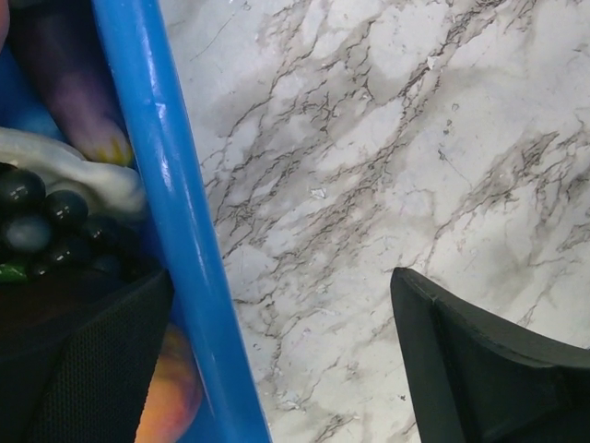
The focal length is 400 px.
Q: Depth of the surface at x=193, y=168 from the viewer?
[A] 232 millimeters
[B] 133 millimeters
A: [B] 133 millimeters
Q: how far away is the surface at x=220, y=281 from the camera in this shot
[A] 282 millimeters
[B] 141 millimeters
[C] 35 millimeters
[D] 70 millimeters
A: [B] 141 millimeters
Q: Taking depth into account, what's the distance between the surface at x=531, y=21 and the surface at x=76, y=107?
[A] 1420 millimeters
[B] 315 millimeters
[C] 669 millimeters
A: [B] 315 millimeters
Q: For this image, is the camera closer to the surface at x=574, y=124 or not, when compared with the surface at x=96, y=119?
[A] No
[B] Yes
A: [A] No
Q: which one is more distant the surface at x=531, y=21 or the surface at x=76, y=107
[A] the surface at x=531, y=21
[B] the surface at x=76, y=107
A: [A] the surface at x=531, y=21
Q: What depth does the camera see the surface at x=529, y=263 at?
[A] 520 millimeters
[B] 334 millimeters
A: [B] 334 millimeters
